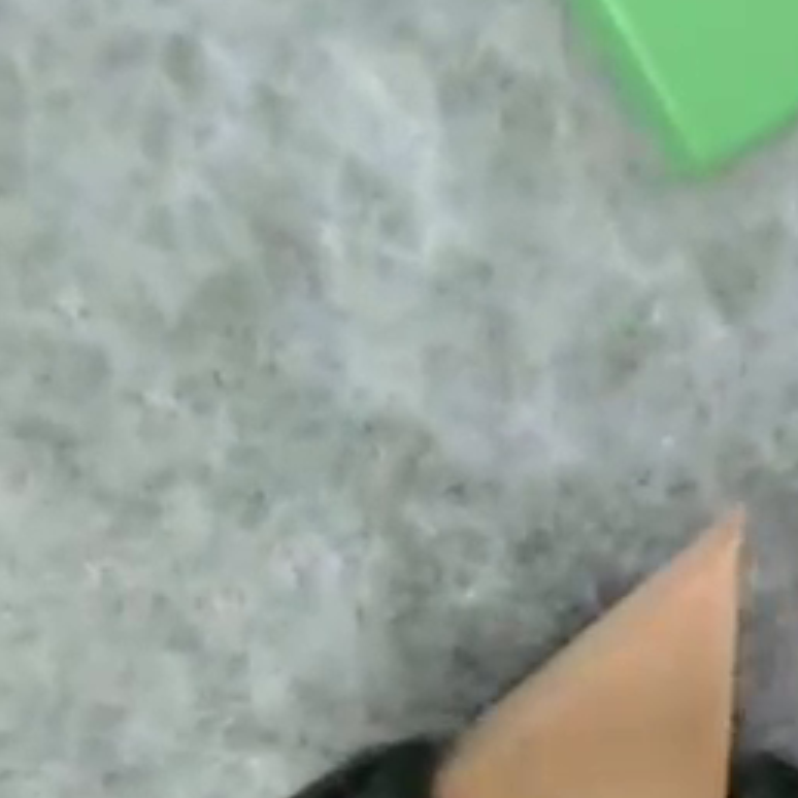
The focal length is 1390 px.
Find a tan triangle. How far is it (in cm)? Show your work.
Pixel: (610, 762)
Endpoints: (447, 759), (728, 778)
Size in pixels = √((728 − 447)² + (778 − 759)²) = 282 px
Real size ≈ 2.3 cm
Depth = focal length × real size ÷ size in pixels = 1390 × 2.3 ÷ 282 = 11.3 cm
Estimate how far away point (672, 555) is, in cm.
11.4
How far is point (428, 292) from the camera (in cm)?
10.7
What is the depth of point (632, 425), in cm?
11.1
